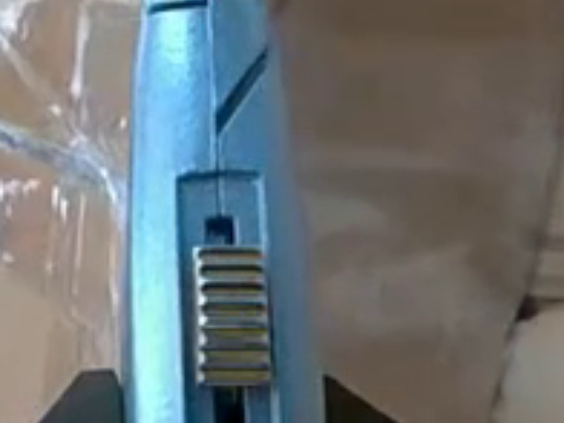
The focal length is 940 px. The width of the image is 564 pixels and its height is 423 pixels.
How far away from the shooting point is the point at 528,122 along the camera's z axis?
0.604 feet

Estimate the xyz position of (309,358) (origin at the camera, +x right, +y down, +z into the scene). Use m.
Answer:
(0.002, 0.013, 0.082)

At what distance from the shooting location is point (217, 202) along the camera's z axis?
3.21 inches

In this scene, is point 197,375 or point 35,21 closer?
point 197,375

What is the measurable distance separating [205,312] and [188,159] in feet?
0.04

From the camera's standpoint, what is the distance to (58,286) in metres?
0.16

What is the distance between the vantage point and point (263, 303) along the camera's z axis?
0.263 feet

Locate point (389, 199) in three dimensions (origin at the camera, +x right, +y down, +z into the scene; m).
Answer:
(0.017, -0.002, 0.162)

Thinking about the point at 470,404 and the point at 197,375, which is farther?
the point at 470,404

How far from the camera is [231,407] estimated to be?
79 millimetres

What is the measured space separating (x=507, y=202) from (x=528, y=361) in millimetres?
34

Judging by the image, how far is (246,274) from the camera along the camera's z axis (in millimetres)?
80

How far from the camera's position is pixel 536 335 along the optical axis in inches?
7.72

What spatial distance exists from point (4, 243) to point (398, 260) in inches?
2.94

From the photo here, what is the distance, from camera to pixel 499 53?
17.2cm
